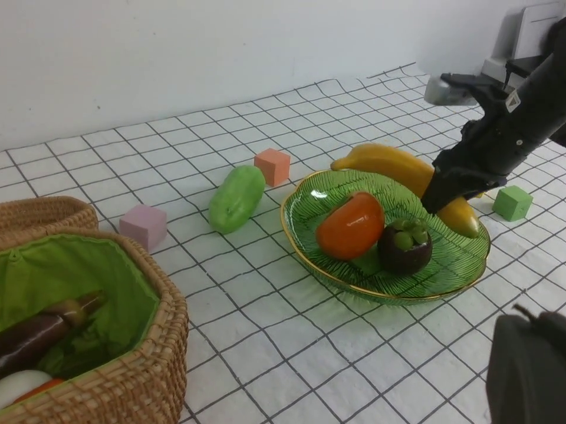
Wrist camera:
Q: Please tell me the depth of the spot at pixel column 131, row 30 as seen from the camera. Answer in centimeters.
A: ~75.1 centimeters
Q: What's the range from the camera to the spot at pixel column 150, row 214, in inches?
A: ~23.3 inches
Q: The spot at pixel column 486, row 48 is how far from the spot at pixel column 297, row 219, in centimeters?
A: ~94.7 centimeters
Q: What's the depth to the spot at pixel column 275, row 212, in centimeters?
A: ~67.7 centimeters
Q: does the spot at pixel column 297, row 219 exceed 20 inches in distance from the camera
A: yes
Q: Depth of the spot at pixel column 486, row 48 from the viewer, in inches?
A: ~51.8 inches
